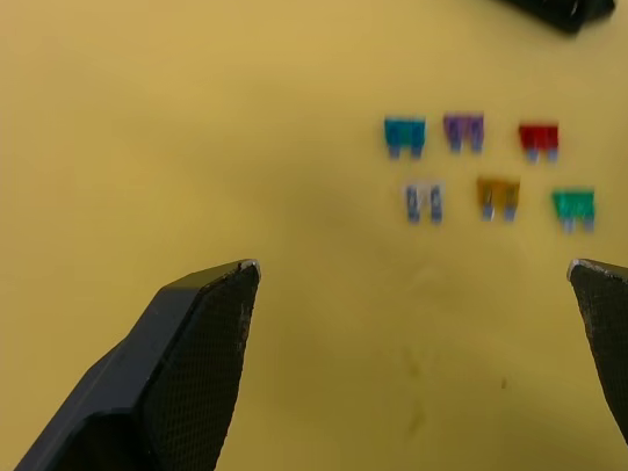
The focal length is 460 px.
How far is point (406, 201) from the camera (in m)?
0.191
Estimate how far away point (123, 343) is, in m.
0.063
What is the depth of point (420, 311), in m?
0.168
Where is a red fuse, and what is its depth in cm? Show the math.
Pixel: (540, 138)
Edges: (521, 143), (558, 143)
Apparent size = 558 - 521 = 37 px
True size ~ 1.8 cm
Depth = focal length * true size / apparent size = 460 * 1.8 / 37 = 22.4 cm
